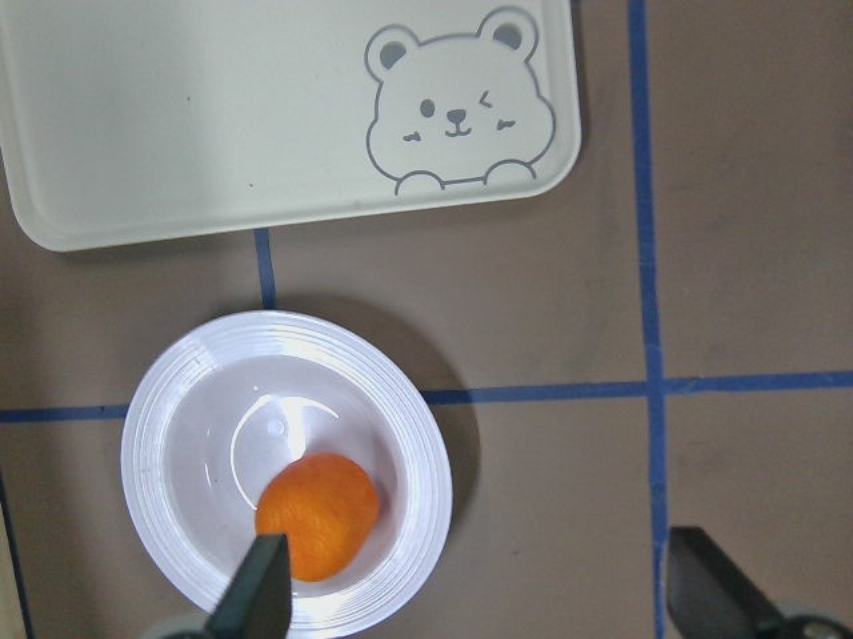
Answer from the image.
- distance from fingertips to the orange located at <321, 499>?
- The orange located at <321, 499> is 0.209 m away.
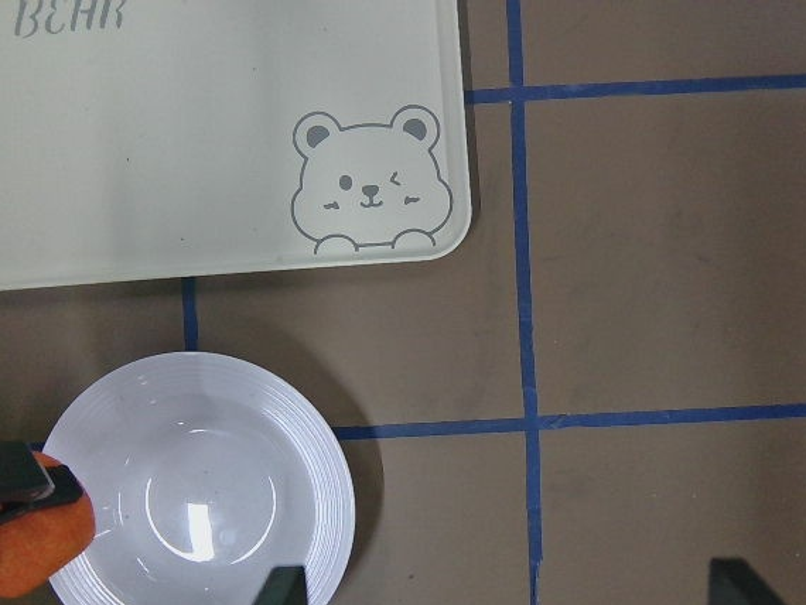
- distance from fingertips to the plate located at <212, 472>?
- The plate located at <212, 472> is 0.371 m away.
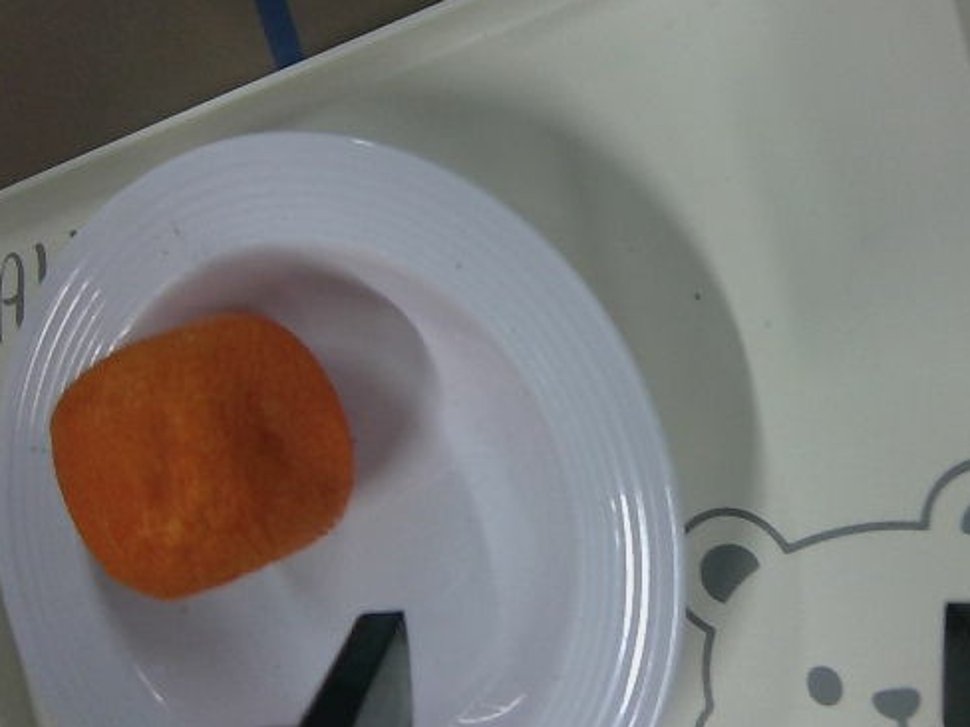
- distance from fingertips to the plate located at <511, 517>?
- The plate located at <511, 517> is 0.112 m away.
